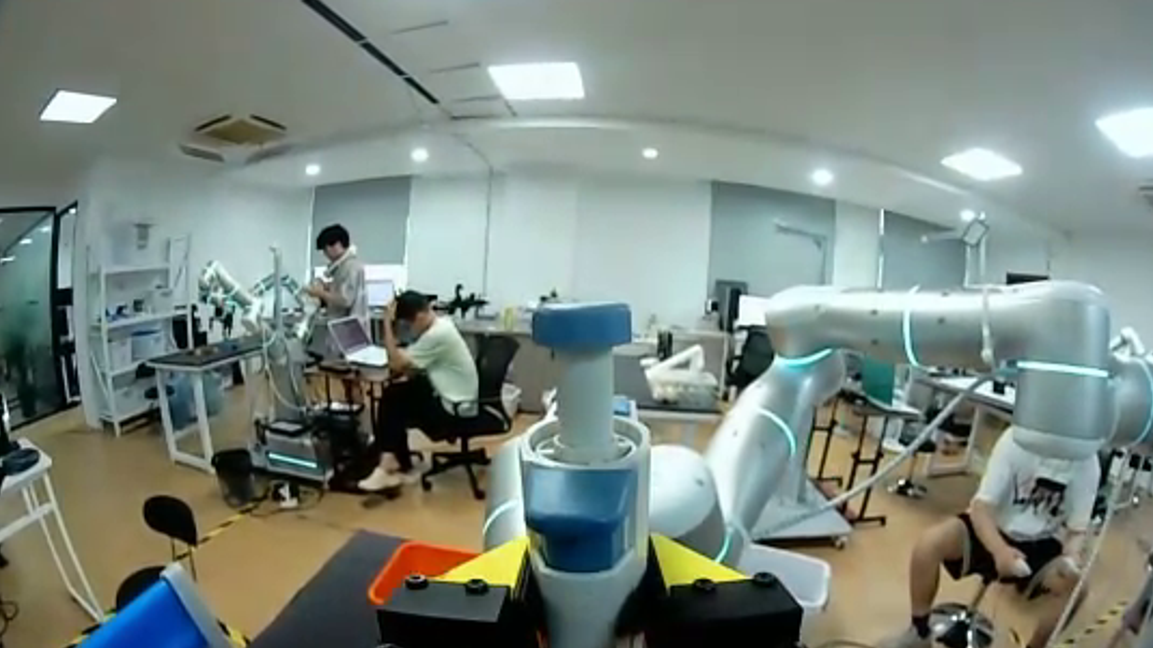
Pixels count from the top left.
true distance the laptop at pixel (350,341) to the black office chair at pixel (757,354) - 329.0 cm
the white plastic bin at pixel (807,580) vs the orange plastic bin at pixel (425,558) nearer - The orange plastic bin
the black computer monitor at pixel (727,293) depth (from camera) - 505.9 cm
